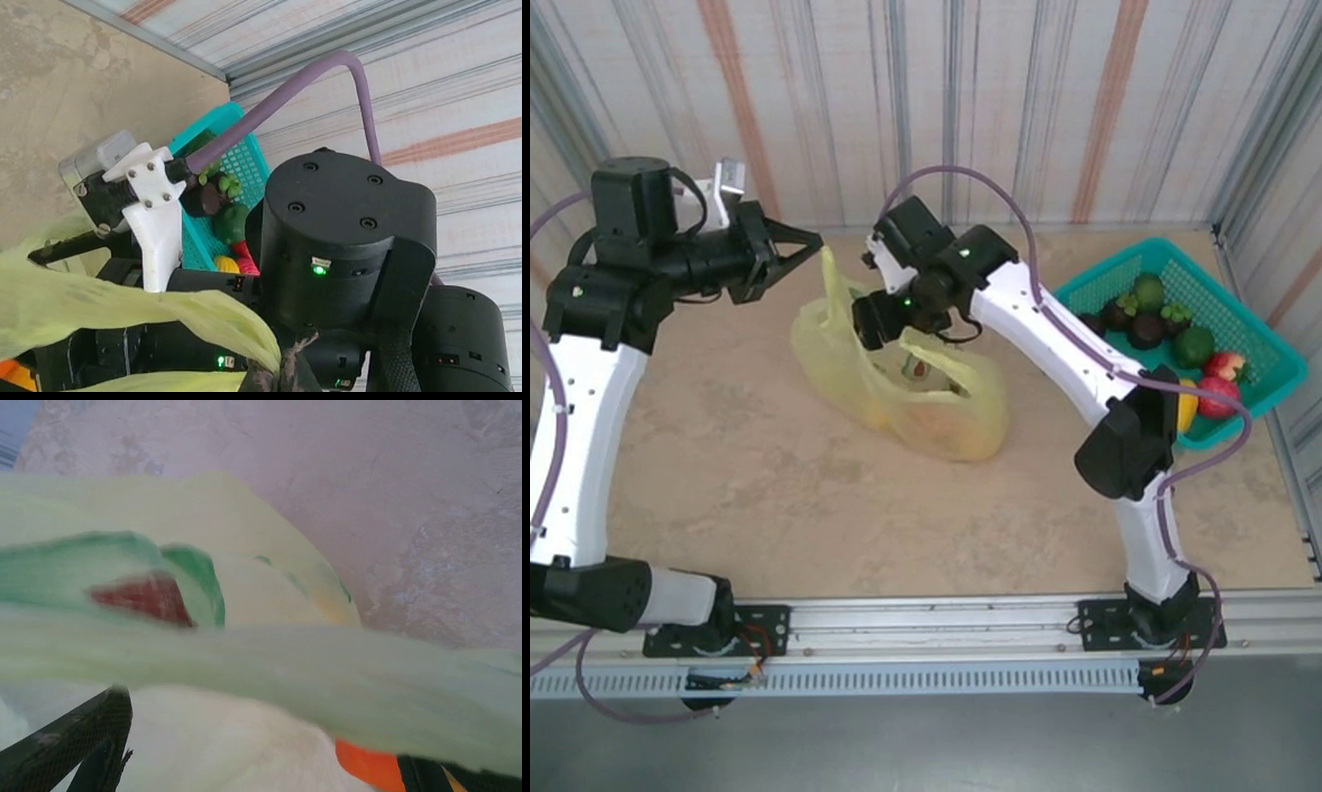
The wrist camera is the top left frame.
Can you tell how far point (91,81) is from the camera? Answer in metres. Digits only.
0.619
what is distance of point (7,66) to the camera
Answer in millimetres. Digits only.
516
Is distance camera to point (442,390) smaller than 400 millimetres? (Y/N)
Y
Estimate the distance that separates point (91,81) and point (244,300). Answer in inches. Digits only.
20.0
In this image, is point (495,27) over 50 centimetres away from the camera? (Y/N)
Y
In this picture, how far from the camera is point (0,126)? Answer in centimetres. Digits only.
49.2
